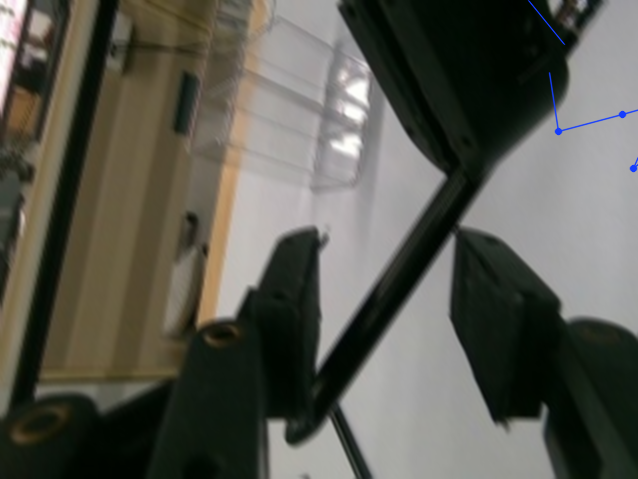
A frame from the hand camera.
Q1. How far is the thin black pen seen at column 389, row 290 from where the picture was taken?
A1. ~0.091 meters.

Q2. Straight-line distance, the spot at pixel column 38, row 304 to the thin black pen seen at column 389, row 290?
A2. ~1.074 meters.

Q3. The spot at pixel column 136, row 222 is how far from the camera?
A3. ~1.420 meters.

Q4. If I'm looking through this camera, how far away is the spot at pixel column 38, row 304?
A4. ~0.961 meters.

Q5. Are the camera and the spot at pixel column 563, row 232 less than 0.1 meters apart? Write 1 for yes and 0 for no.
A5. 0

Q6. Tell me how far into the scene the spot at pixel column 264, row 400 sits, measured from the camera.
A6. ~0.067 meters.

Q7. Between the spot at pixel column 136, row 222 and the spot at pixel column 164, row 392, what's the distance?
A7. ~1.463 meters.

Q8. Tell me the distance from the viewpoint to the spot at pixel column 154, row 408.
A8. ~0.068 meters.

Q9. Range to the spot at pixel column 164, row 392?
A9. ~0.069 meters.

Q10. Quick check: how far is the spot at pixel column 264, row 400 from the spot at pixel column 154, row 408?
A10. ~0.017 meters.

